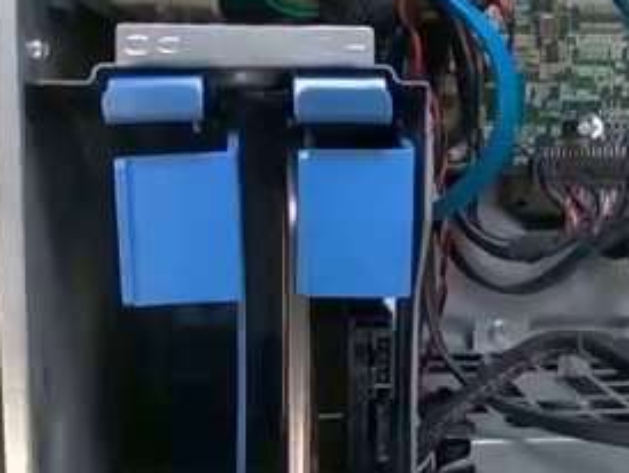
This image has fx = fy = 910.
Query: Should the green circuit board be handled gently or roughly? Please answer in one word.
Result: Gently
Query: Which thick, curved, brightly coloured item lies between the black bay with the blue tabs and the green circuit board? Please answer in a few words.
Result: A thick blue cable or tube
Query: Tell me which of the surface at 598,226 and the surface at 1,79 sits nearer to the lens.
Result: The surface at 598,226 and the surface at 1,79 differ in depth, and the closer of them is the surface at 1,79.
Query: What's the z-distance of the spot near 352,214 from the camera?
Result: The picture puts the spot near 352,214 at a depth of 0.159 m.
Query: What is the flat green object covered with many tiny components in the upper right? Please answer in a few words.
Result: An electronic circuit board
